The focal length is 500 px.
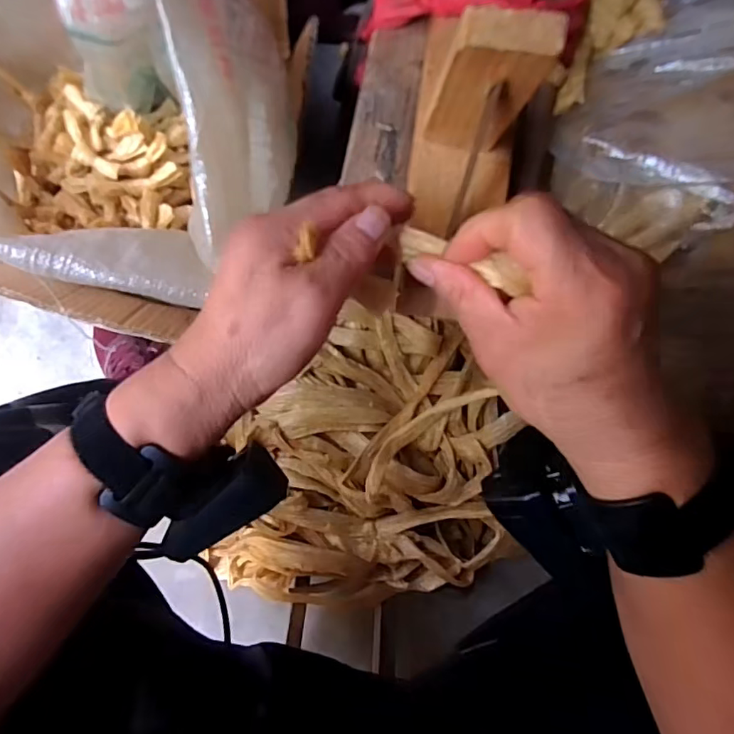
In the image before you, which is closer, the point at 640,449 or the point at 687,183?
the point at 640,449

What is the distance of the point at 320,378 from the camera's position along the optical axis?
583mm

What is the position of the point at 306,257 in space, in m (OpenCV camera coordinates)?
(-0.027, -0.048, 0.212)

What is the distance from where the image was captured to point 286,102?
0.380m

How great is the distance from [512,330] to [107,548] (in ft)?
0.653

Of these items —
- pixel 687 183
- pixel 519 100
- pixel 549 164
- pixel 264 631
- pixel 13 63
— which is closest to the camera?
pixel 519 100

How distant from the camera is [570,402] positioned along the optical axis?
218 mm

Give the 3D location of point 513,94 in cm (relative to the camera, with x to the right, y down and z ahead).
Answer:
(6.9, -13.3, 25.0)

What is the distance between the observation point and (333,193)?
9.12 inches

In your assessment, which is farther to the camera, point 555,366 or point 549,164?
point 549,164

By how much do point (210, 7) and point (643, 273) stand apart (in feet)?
0.935

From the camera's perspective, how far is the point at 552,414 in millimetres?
225

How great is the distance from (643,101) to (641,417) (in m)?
0.222

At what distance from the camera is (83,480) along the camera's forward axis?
20.1 cm

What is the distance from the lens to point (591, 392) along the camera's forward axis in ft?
0.698

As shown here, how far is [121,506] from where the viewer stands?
20.8 centimetres

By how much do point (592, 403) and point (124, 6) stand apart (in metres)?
0.345

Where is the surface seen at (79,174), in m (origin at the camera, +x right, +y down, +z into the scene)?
(-0.280, -0.187, 0.443)

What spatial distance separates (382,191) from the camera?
24.4 cm

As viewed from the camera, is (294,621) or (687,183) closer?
(687,183)

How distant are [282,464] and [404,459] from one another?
0.491ft

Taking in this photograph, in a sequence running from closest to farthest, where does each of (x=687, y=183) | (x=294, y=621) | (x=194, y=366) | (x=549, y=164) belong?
(x=194, y=366), (x=687, y=183), (x=549, y=164), (x=294, y=621)

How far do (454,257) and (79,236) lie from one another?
0.255 meters
